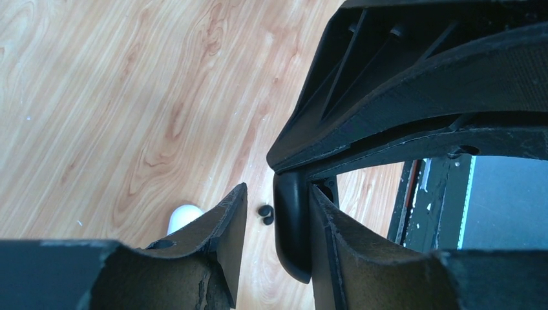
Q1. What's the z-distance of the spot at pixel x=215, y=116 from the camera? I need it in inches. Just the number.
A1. 14.7

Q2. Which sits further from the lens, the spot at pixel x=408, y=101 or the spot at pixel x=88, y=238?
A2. spot at pixel x=88, y=238

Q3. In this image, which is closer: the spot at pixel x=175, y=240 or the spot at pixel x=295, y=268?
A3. spot at pixel x=175, y=240

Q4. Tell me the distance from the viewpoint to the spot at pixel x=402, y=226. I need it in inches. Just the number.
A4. 18.4

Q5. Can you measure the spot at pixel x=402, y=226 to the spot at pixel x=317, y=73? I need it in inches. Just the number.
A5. 16.5

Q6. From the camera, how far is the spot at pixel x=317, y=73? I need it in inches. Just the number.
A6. 5.1

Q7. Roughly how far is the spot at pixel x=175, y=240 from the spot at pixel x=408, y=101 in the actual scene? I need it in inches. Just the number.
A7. 3.0

